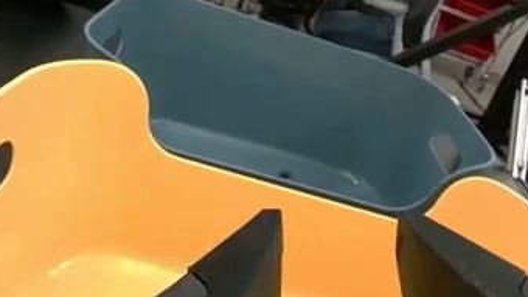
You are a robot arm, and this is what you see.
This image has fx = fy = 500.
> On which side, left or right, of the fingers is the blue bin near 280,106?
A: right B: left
B
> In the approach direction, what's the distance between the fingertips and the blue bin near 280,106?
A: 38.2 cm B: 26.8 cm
A
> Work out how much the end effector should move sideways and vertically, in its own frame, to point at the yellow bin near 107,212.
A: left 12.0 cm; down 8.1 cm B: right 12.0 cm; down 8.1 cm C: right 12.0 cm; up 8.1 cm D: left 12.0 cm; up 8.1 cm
A
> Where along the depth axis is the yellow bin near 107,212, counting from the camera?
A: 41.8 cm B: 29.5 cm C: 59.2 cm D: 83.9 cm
B
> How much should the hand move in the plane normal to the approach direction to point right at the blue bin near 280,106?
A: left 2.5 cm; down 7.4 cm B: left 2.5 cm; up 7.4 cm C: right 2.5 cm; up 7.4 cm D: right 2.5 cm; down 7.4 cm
A
